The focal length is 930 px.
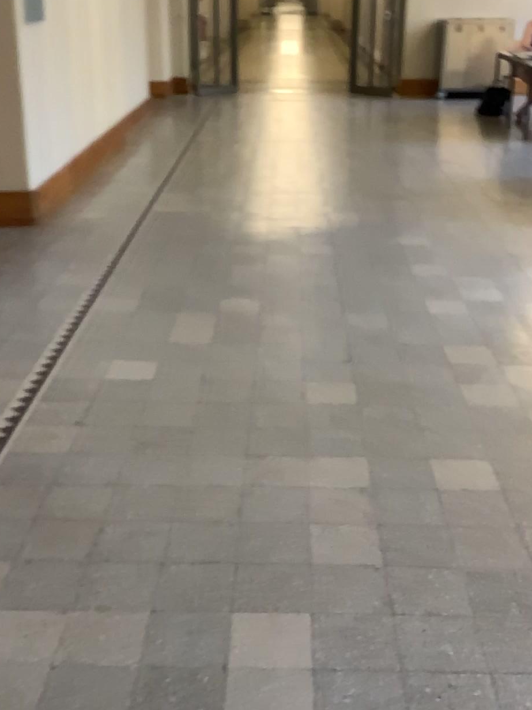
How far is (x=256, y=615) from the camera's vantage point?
2.36 metres

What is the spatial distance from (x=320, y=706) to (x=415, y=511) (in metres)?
0.85

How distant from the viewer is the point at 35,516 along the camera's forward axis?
277 centimetres

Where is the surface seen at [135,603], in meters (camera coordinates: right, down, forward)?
(-0.33, 0.62, 2.41)

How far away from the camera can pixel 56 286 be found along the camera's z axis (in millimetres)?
4665

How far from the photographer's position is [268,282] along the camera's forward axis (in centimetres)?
472

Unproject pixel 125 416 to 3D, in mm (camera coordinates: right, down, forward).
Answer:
(-504, 220, 3376)

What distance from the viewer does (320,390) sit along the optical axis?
141 inches

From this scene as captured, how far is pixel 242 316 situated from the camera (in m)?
4.29

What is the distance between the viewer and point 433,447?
318 cm

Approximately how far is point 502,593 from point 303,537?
1.84 feet

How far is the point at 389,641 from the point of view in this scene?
227 centimetres

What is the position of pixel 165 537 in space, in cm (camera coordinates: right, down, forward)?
(-29, 51, 268)

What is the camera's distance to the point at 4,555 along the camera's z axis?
2.59 meters
